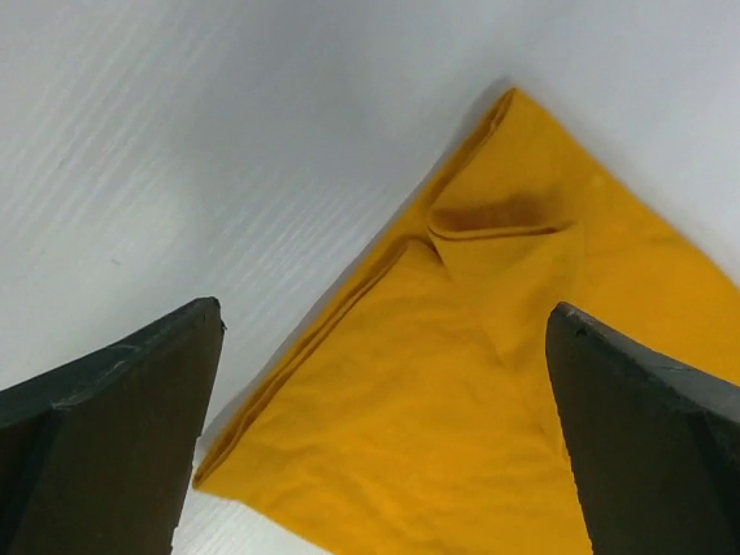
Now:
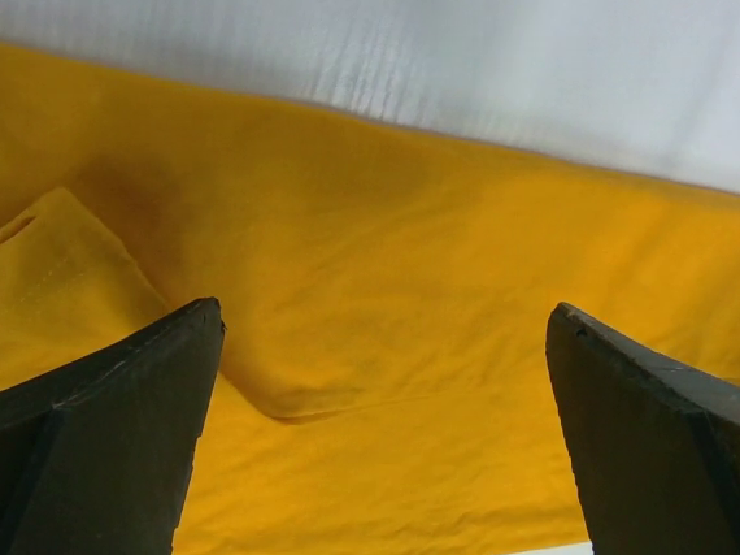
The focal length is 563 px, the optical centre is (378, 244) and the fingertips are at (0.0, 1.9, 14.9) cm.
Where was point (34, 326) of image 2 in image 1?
[484, 298]
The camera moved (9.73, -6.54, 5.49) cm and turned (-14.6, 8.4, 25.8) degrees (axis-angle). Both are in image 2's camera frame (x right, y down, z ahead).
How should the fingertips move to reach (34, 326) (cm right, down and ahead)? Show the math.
In image 1: (484, 298)
Lens distortion: small
Without the rotation = (484, 298) rotated by (14.6, -8.4, -25.8) degrees = (384, 125)
Shift in x = 384 - 34 = 350 px
Pixels from centre = 384 - 378 = 6 px
Depth = (focal length × move right - pixels from centre × move ahead) / shift = (563 × 9.73 - 6 × 5.49) / 350 = (5477.99 - 32.94) / 350 = 5445.05 / 350 = 15.6 cm
Right of the camera = (x - centre x) × depth / focal length = (34 - 378) × 15.6 / 563 = -9.5 cm
Down from the camera = (y - centre y) × depth / focal length = (326 - 244) × 15.6 / 563 = 2.3 cm
From the fingertips = (right, down, depth) - fingertips = (-9.5, 2.3, 15.6) - (0.0, 1.9, 14.9) = (-9.5, 0.4, 0.7) cm
Between the fingers? no
